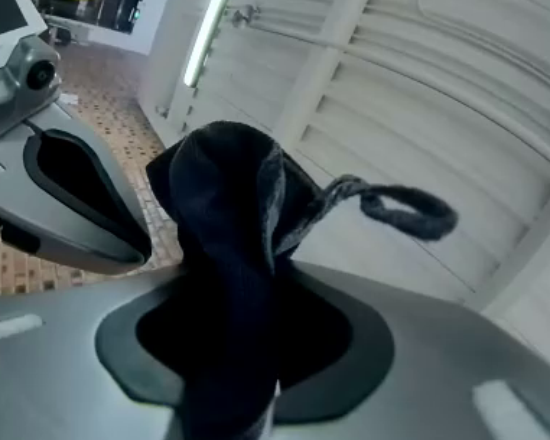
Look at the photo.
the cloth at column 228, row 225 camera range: 0.097 meters
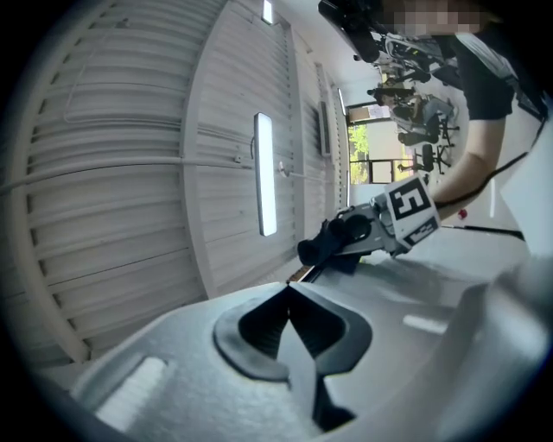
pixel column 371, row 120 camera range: 3.474 meters
